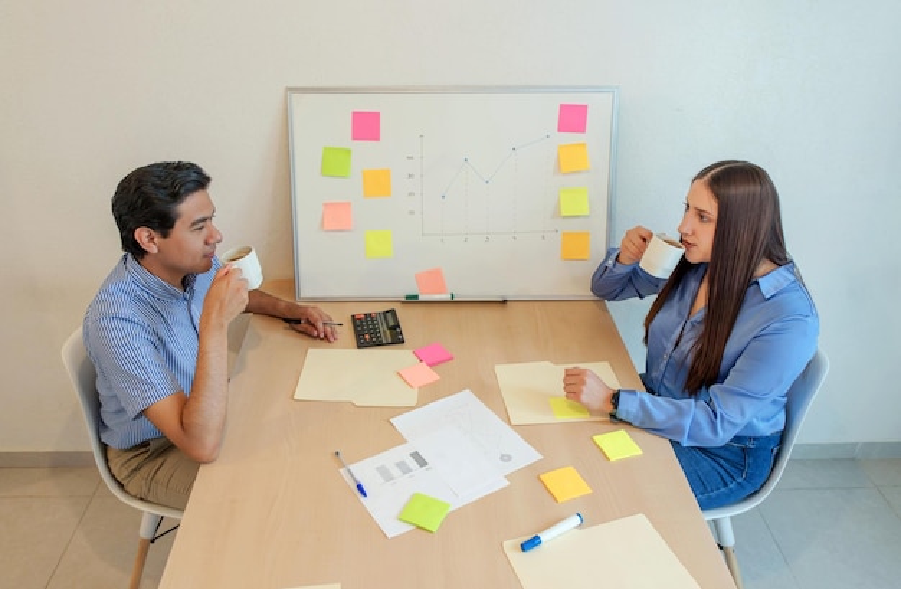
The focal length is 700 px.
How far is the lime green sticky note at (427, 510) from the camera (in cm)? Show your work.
Opposite edges: (405, 504), (444, 520)
Real size ≈ 7.8 cm
Size in the image = √((444 - 405)² + (520 - 504)²) = 42 px
Depth = focal length × real size / size in the image = 700 × 7.8 / 42 = 130.0 cm
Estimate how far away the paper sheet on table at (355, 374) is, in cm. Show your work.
Opposite edges: (295, 387), (417, 390)
Real size ≈ 29.6 cm
Size in the image = √((417 - 295)² + (390 - 387)²) = 122 px
Depth = focal length × real size / size in the image = 700 × 29.6 / 122 = 169.8 cm
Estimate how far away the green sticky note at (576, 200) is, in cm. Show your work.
Opposite edges: (558, 202), (589, 202)
Real size ≈ 9.1 cm
Size in the image = 589 - 558 = 31 px
Depth = focal length × real size / size in the image = 700 × 9.1 / 31 = 205.5 cm
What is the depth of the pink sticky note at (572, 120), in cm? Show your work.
Opposite edges: (558, 118), (587, 118)
Real size ≈ 8.5 cm
Size in the image = 587 - 558 = 29 px
Depth = focal length × real size / size in the image = 700 × 8.5 / 29 = 205.2 cm
